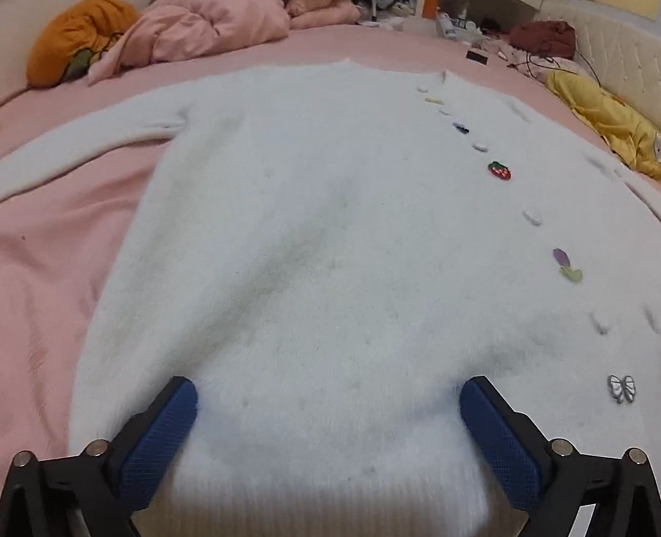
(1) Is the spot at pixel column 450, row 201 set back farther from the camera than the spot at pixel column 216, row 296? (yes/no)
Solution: Yes
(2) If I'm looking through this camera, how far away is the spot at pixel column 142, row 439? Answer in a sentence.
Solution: The spot at pixel column 142, row 439 is at a depth of 2.5 in.
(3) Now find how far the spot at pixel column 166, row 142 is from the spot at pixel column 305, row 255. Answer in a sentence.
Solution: The vector from the spot at pixel column 305, row 255 to the spot at pixel column 166, row 142 has a length of 6.8 in.
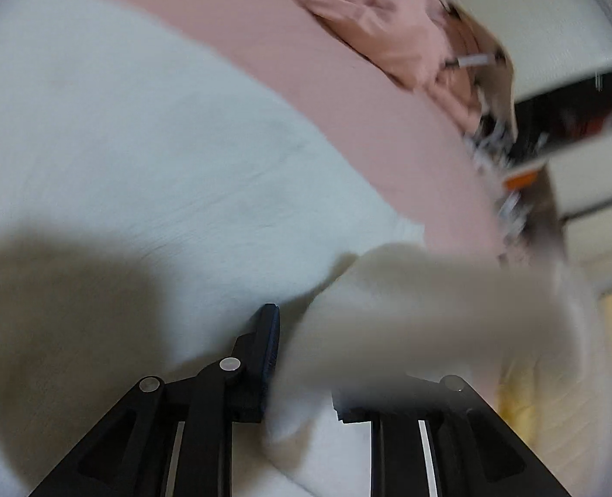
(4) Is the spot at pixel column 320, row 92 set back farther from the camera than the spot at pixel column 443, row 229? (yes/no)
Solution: No
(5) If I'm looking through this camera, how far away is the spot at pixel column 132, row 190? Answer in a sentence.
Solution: The spot at pixel column 132, row 190 is at a depth of 2.9 in.
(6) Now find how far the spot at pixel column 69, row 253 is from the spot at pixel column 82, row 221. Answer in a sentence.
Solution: The vector from the spot at pixel column 82, row 221 to the spot at pixel column 69, row 253 has a length of 0.4 in.
